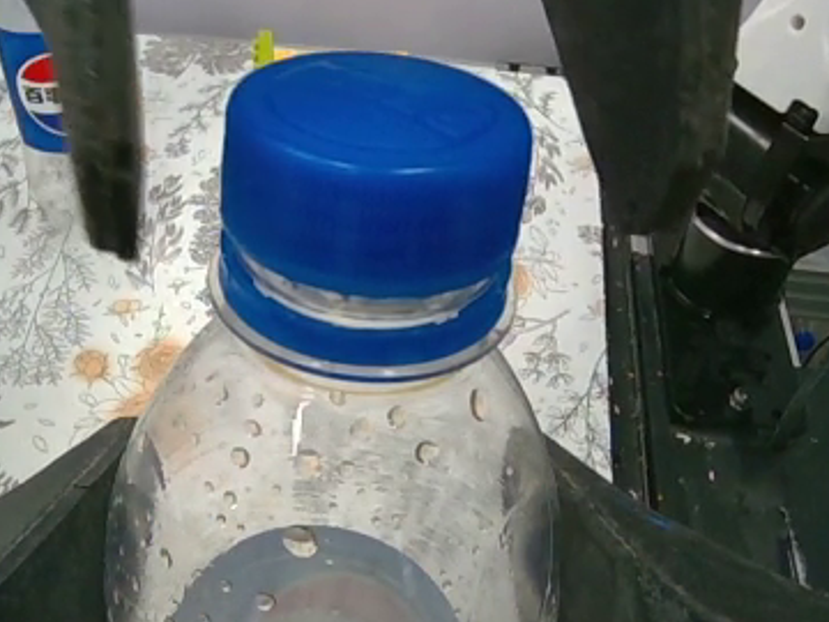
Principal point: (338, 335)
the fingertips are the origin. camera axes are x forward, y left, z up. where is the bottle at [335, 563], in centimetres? (-5.5, -0.1, -0.6)
